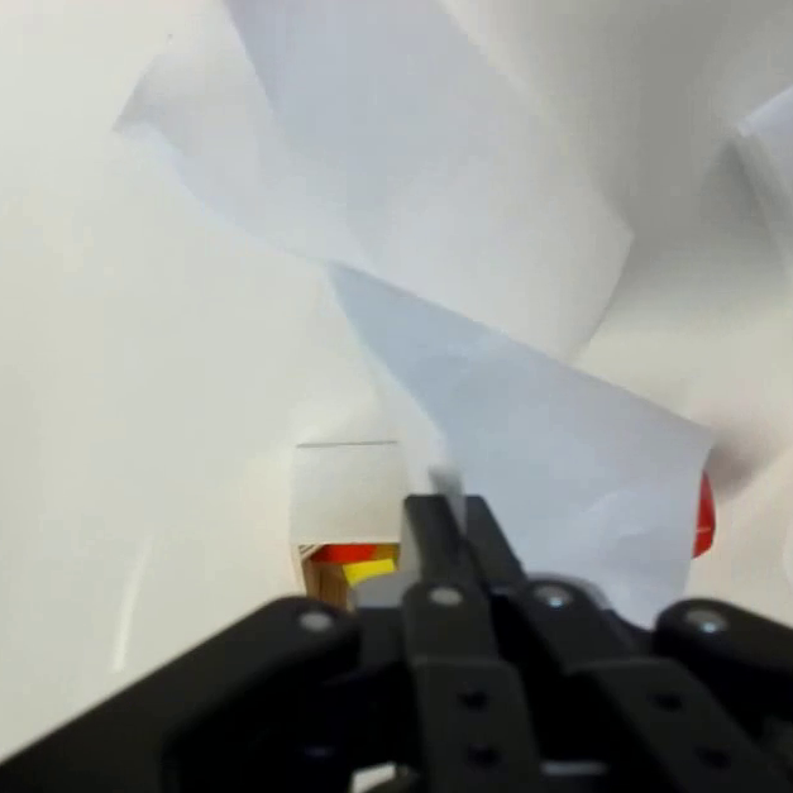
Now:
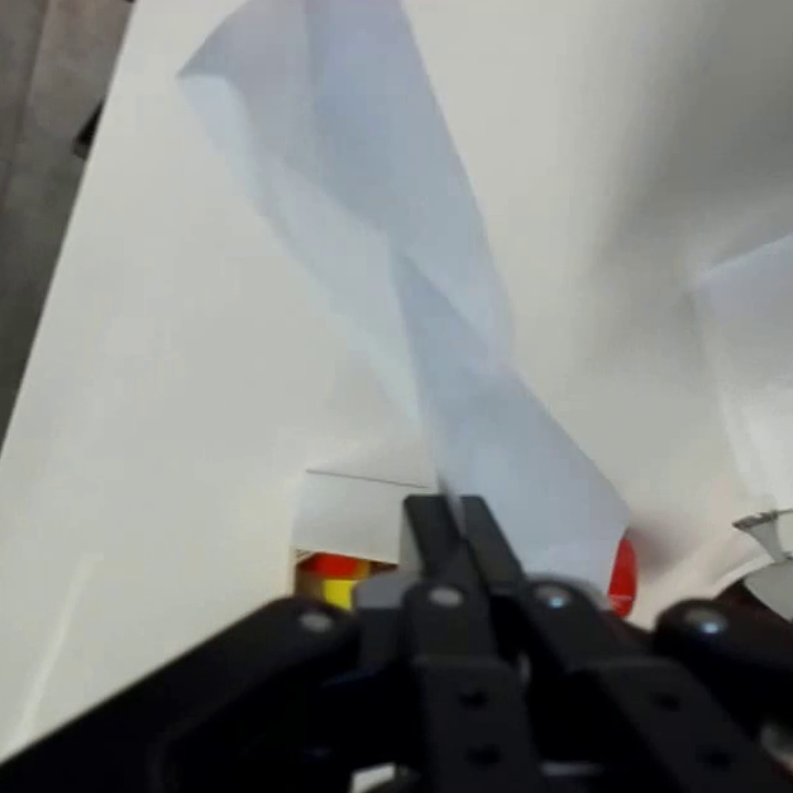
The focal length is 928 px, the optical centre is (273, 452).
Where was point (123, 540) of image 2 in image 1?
[117, 554]
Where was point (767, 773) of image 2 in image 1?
on the gripper
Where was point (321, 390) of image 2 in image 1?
[296, 352]
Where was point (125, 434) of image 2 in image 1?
[85, 442]
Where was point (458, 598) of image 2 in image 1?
on the gripper
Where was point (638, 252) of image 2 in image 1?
[657, 106]
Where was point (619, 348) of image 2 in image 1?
[651, 234]
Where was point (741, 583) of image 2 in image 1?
out of view
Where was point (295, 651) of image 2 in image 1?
on the gripper
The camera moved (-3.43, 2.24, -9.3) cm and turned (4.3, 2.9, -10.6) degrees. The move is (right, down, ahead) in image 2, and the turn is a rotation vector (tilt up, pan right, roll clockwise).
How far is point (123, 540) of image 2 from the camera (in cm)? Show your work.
In image 1: (117, 554)
Lens distortion: small
Corrected for the turn = (117, 554) rotated by (-4.3, -2.9, 10.6) degrees = (44, 591)
Shift in x = 44 − 123 = -79 px
Pixels from centre = 44 − 273 = -229 px
Depth = (focal length × move right − pixels from centre × move ahead) / shift = (928 × (-3.43) − (-229) × (-9.3)) / (-79) = (-3183.04 − 2129.7) / (-79) = -5312.74 / (-79) = 67.2 cm
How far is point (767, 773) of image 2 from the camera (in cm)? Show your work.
In image 1: it moves with the camera, so can't triangulate
Depth by eye ≈ 8.7 cm
